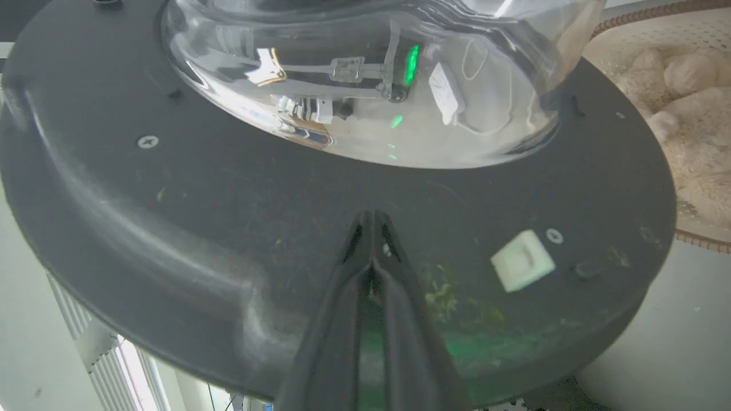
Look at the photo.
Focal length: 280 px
How far does the camera sit from the spot at pixel (668, 77)? Measure in meters. Round it. Answer in JSON. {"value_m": 0.34}
How long would a straight line from the spot at pixel (641, 355) to the spot at pixel (261, 170) be? Measure in meters. Round it. Answer in JSON. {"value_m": 0.66}
How far is it from the spot at pixel (601, 382) over to the spot at pixel (669, 72)? Measure in meters. Round it. Answer in JSON. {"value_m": 0.54}
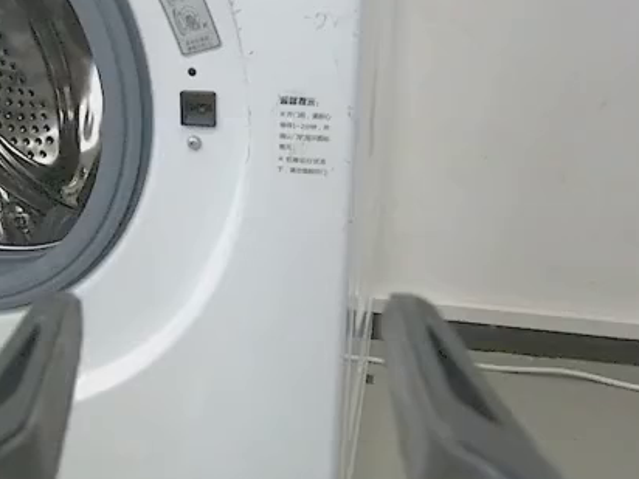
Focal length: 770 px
How far does the camera sit from the spot at pixel (365, 183)? Measure in meters. Round it. Answer in JSON. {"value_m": 0.51}
How long would a straight line from the spot at pixel (614, 369) to the spot at pixel (172, 358) be? Measure in meters. Round it. Answer in JSON. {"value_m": 0.74}
How far is it from the spot at pixel (289, 115) over to the spot at pixel (126, 237)? Measure in meters. Round it. Answer in JSON. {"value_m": 0.15}
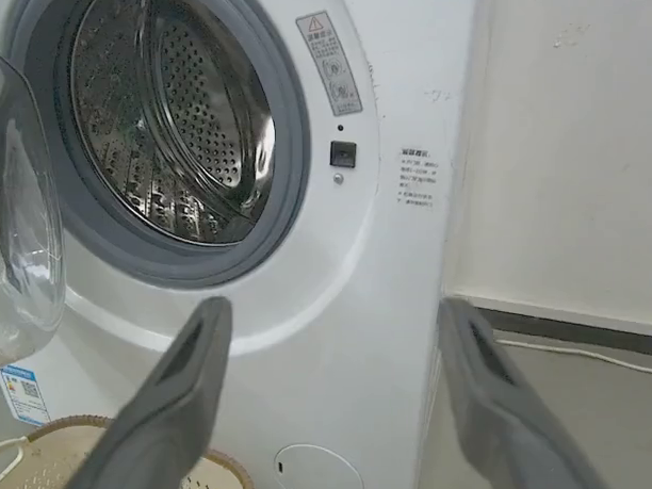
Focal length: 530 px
How far does the camera sit from the spot at pixel (36, 413)? Measure in meters. Round it. Answer in JSON. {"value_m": 0.74}
How long would a straight line from the spot at pixel (46, 94) to the spot at pixel (183, 447) be? Measure in meters. Round it. Answer in JSON. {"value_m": 0.59}
How far is it from the spot at pixel (84, 349) over to the spot at pixel (36, 413)? Measure in meters. Round it. Answer in JSON. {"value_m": 0.19}
